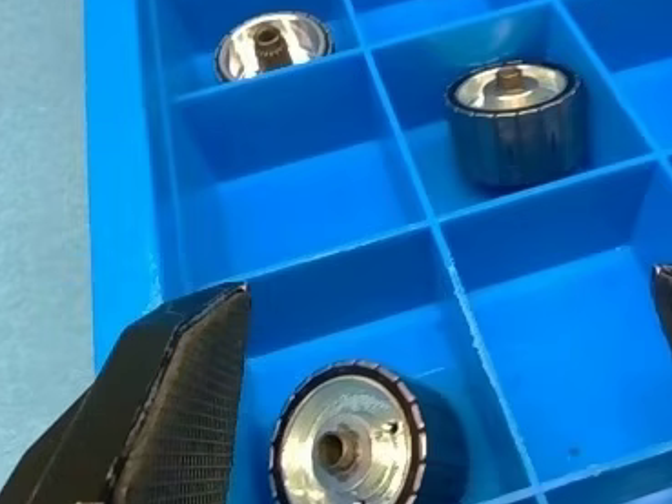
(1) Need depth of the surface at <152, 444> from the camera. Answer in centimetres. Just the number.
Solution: 6.9
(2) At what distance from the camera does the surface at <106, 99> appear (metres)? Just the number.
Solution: 0.159
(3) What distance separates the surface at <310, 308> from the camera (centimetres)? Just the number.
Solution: 16.8
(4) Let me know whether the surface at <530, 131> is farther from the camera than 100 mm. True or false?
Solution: True.
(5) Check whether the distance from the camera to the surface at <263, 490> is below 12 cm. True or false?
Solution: False.
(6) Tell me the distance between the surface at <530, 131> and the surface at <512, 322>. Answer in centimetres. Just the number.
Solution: 4.7
